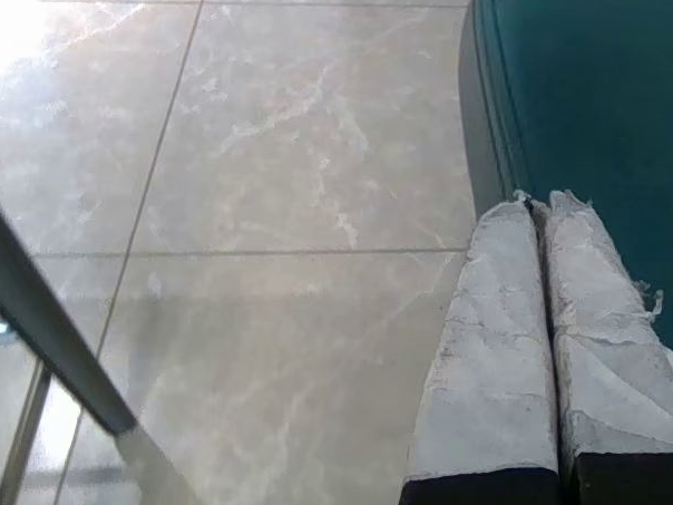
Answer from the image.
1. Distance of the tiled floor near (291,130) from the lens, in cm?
Depth: 116.7 centimeters.
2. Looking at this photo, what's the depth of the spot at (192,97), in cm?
I'd say 123.4 centimeters.
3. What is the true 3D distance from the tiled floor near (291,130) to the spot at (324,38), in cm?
Roughly 25.1 centimeters in a straight line.
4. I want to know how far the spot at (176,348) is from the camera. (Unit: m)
The spot at (176,348) sits about 0.922 meters away.
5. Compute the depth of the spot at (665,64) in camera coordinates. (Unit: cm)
Looks like 25.9 centimeters.
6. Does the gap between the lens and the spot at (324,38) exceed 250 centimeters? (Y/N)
N.
